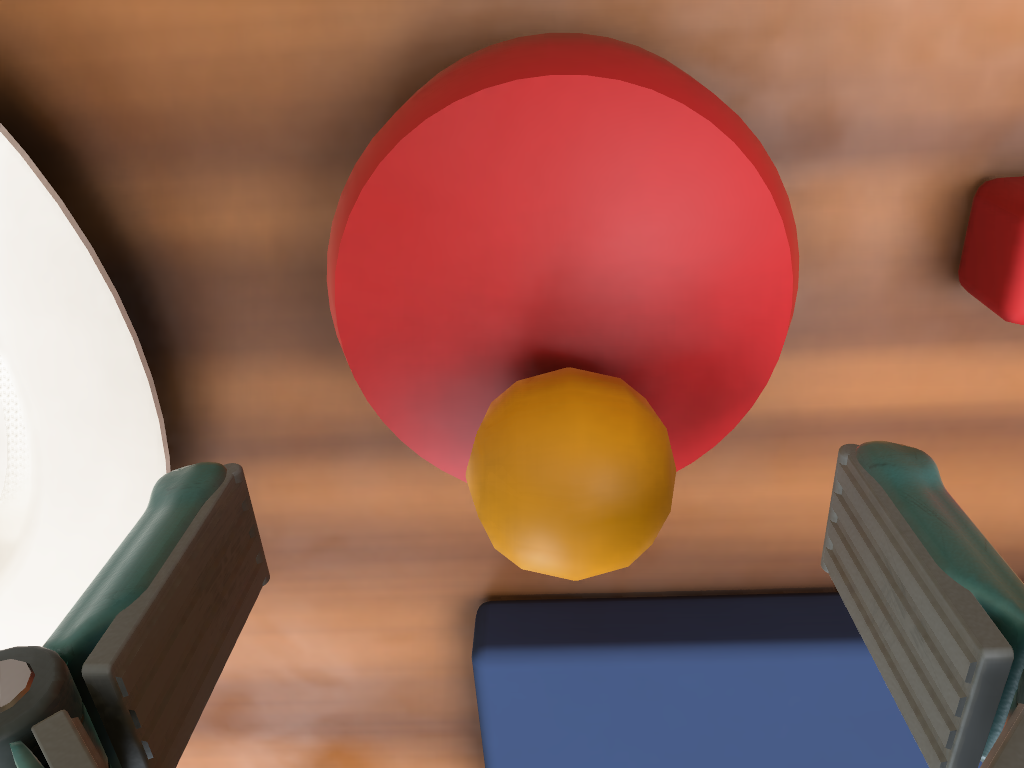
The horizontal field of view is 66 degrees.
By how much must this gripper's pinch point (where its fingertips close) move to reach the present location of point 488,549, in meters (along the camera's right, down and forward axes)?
(-0.012, 0.029, 0.106)

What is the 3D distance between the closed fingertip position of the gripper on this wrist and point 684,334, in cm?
4.6

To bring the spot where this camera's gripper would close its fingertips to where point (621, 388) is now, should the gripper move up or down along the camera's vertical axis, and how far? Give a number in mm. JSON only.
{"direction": "up", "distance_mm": 21}

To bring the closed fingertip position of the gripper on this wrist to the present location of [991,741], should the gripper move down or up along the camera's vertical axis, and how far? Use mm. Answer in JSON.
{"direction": "down", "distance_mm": 23}

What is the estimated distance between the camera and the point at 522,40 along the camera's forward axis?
16.4cm

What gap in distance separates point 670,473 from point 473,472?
0.034 meters

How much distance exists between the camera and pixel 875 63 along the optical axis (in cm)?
17.3

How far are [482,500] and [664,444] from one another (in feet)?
0.106

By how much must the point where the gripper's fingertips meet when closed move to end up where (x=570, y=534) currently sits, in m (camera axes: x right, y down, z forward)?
(0.005, 0.003, -0.007)

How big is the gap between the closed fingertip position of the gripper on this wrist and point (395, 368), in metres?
0.047

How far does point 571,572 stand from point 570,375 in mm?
34

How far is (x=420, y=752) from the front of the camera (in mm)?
285

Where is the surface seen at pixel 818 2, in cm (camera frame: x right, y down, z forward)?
(6.5, -8.1, 16.8)

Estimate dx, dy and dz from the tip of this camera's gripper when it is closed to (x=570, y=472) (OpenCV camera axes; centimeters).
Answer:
(0.5, -0.7, -0.9)

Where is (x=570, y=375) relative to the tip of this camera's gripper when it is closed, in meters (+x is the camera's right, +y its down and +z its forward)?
(0.006, -0.023, 0.003)

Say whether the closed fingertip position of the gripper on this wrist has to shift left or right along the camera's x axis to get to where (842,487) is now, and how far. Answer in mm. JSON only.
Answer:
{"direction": "right", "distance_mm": 47}

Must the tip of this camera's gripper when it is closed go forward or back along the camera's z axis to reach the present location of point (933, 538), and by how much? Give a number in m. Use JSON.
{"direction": "back", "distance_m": 0.031}

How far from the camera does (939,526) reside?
0.105m

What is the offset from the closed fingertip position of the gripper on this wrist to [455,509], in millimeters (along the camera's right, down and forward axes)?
(-21, 16, 99)

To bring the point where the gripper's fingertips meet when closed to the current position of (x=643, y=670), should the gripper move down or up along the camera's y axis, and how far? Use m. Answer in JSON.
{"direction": "down", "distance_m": 0.060}
